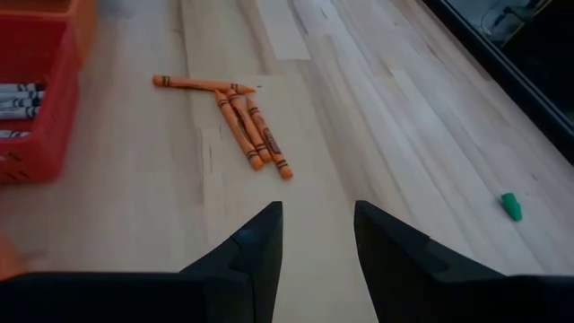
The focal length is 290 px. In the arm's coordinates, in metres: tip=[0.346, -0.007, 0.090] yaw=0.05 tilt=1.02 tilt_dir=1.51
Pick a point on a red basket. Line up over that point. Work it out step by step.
Red basket: at (39, 53)
Going straight down, the gripper lands at: (275, 284)
Error right in the image: about -0.193 m
Error up in the image: about 0.146 m
Image right, in the arm's axes = (cos(yaw), sin(yaw)) = (cos(0.05), sin(0.05)) = (0.999, 0.050)
Image up, in the arm's axes = (-sin(yaw), cos(yaw)) = (-0.050, 0.999)
Move = error right * image right + error up * image up = -0.193 * (0.999, 0.050) + 0.146 * (-0.050, 0.999) = (-0.200, 0.136) m
Target = tip + move = (0.346, -0.007) + (-0.200, 0.136) = (0.146, 0.129) m
Length of the move = sqrt((-0.200)^2 + 0.136^2) = 0.242 m
Already lined up (within 0.02 m)? 0.242 >= 0.02, so no
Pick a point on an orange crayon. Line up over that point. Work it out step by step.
Orange crayon: at (162, 81)
Going straight down, the gripper lands at: (275, 284)
Error right in the image: about -0.112 m
Error up in the image: about 0.167 m
Image right, in the arm's axes = (cos(yaw), sin(yaw)) = (cos(0.05), sin(0.05)) = (0.999, 0.050)
Image up, in the arm's axes = (-sin(yaw), cos(yaw)) = (-0.050, 0.999)
Move = error right * image right + error up * image up = -0.112 * (0.999, 0.050) + 0.167 * (-0.050, 0.999) = (-0.120, 0.161) m
Target = tip + move = (0.346, -0.007) + (-0.120, 0.161) = (0.226, 0.154) m
Length of the move = sqrt((-0.120)^2 + 0.161^2) = 0.201 m
Already lined up (within 0.02 m)? 0.201 >= 0.02, so no
